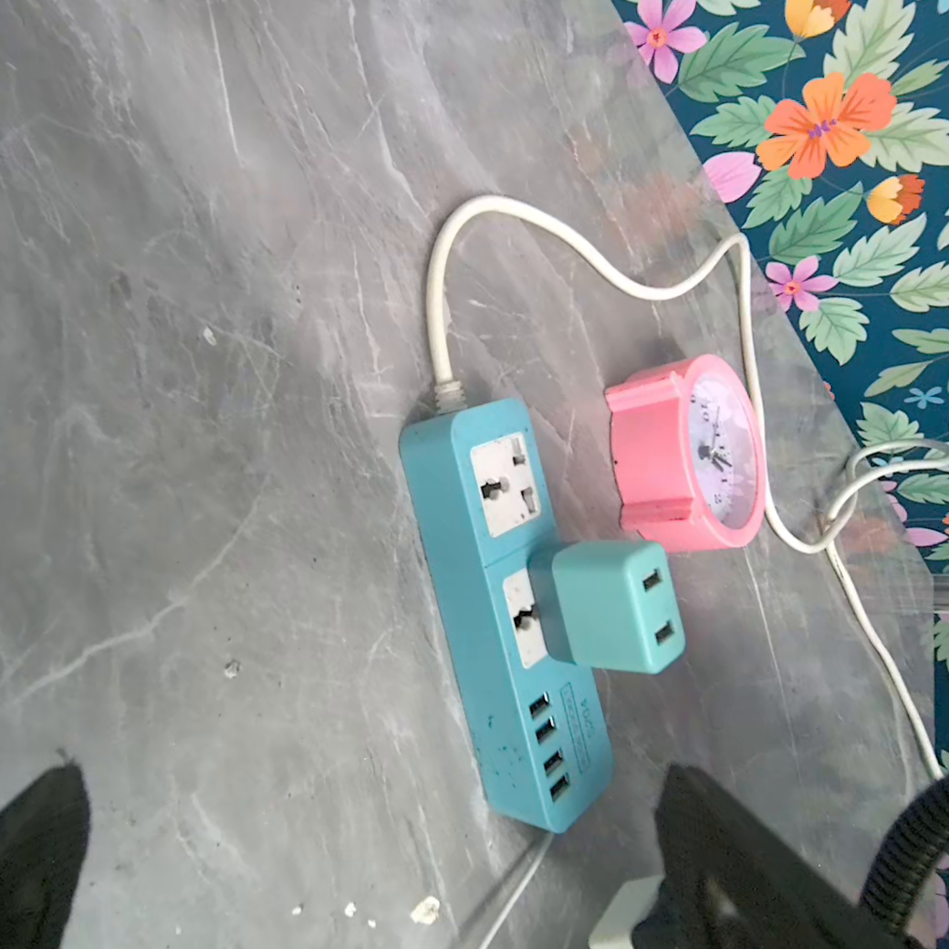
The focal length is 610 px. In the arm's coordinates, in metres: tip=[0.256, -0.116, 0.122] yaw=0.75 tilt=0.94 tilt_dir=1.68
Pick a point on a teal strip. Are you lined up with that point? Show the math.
Teal strip: pixel (495, 620)
Spot straight below the gripper: (146, 709)
Offset right in the picture ≈ 0.119 m
Offset up in the picture ≈ 0.022 m
Picture right, in the arm's axes = (cos(yaw), sin(yaw)) = (cos(0.75), sin(0.75)) = (0.732, 0.682)
Picture up, in the arm's axes = (-sin(yaw), cos(yaw)) = (-0.682, 0.732)
Move = offset right × picture right + offset up × picture up = 0.119 × (0.732, 0.682) + 0.022 × (-0.682, 0.732) = (0.072, 0.097) m
Target = tip + move = (0.256, -0.116) + (0.072, 0.097) = (0.328, -0.019) m
Distance to move = √(0.072² + 0.097²) = 0.121 m
Lined up (within 0.02 m)? 0.121 ≥ 0.02, so no
